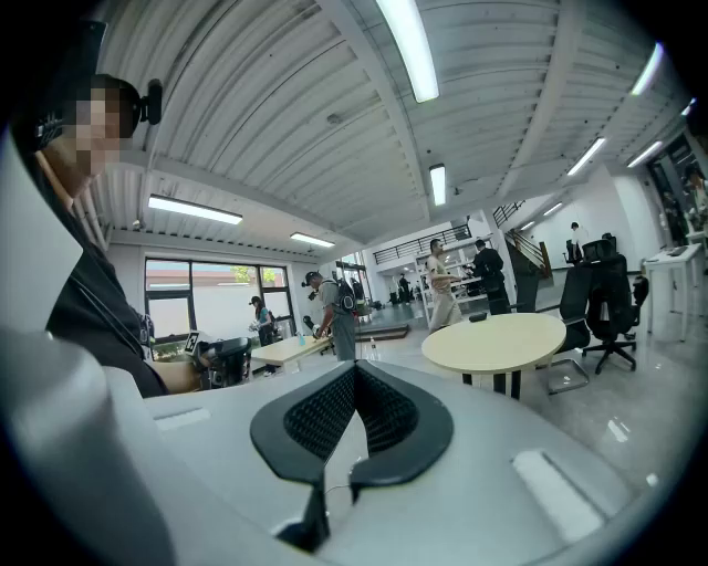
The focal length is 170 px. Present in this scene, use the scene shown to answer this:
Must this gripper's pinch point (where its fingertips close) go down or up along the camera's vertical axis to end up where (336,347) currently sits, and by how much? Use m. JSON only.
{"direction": "down", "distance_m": 0.816}

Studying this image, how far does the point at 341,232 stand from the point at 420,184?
209.6 cm

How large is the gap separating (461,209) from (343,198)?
3191 mm

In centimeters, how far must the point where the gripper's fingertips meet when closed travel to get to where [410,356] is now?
313.5

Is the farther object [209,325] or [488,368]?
[209,325]

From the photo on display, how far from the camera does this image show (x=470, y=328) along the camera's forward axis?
47.29 inches

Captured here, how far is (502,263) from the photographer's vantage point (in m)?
2.57

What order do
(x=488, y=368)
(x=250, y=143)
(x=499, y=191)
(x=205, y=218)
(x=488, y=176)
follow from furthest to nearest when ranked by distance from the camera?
(x=499, y=191) → (x=488, y=176) → (x=205, y=218) → (x=250, y=143) → (x=488, y=368)

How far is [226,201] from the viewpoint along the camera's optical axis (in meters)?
1.95

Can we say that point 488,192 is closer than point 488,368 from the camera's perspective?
No

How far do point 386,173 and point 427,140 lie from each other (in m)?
0.77

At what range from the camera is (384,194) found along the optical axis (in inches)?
113.20

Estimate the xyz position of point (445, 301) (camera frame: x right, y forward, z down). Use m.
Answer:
(1.509, 2.593, 0.359)

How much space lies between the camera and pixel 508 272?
3165 millimetres

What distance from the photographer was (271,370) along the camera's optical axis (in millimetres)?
3174

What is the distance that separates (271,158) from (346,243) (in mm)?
3722

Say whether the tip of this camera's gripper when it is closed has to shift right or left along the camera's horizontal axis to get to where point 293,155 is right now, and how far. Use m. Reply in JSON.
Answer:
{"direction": "left", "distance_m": 0.708}

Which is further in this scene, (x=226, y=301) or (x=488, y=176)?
(x=226, y=301)

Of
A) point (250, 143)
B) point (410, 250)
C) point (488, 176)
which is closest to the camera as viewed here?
point (250, 143)

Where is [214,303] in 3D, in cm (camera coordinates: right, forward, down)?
(-311.5, 301.5, 52.0)

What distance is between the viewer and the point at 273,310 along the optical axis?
4.38 m

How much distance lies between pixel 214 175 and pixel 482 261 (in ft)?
14.27

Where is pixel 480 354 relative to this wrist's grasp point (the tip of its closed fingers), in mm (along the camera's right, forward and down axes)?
(701, 645, 360)

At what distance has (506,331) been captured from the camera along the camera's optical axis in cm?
90.4

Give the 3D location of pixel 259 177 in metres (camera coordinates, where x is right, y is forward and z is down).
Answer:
(-1.232, 1.771, -1.319)

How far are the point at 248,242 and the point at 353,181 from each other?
9.104 feet

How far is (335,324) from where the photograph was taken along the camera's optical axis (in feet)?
6.62
